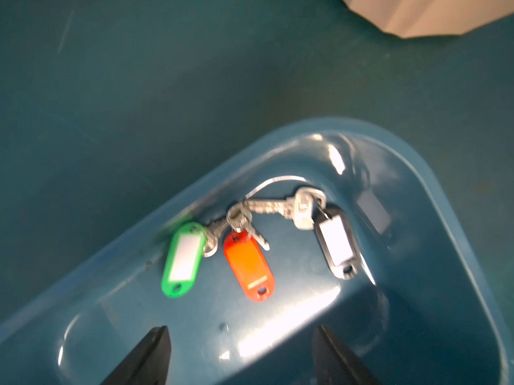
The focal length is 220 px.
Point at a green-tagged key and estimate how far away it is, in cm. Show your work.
Location: (183, 258)
Edge pixels: (173, 297), (195, 221)
Apparent size = √((195 − 173)² + (297 − 221)²) = 79 px
Physical size ≈ 4.8 cm
Depth = focal length × physical size / apparent size = 220 × 4.8 / 79 = 13.4 cm
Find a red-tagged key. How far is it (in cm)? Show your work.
Location: (248, 268)
Edge pixels: (232, 232), (266, 300)
Apparent size = √((266 − 232)² + (300 − 232)²) = 76 px
Physical size ≈ 4.9 cm
Depth = focal length × physical size / apparent size = 220 × 4.9 / 76 = 14.2 cm
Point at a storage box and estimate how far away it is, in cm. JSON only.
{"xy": [435, 187], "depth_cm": 9.0}
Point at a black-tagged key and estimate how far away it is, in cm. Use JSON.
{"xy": [335, 242], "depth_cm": 13.8}
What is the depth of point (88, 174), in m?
0.14
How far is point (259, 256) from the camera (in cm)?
13.8
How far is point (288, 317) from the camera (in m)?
0.15
